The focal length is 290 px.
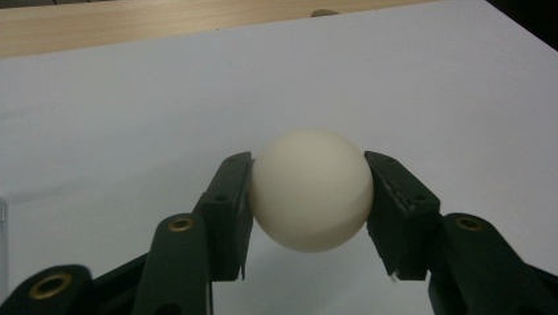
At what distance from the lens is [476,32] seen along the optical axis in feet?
1.137

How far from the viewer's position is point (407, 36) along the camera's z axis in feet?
1.034

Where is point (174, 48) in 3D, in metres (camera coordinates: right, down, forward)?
(-0.088, -0.092, 0.241)

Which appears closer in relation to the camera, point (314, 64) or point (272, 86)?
point (272, 86)

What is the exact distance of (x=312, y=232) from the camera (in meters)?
0.072

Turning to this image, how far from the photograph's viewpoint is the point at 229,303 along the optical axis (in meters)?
0.146

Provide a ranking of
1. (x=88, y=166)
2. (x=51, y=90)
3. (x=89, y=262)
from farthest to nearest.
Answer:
(x=51, y=90), (x=88, y=166), (x=89, y=262)

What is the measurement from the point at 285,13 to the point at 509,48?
0.885 ft

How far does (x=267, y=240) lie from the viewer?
0.167 metres

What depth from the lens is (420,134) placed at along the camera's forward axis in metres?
0.236

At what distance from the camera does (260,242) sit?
165 mm

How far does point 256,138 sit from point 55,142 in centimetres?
12.5

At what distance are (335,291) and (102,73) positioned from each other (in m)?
0.220

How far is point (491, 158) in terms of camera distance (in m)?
0.236

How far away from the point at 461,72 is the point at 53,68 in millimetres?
365

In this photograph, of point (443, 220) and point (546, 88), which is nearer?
point (443, 220)

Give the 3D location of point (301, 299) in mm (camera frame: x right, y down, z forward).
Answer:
(12, 76, 152)

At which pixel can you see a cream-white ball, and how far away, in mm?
(312, 189), 70 mm
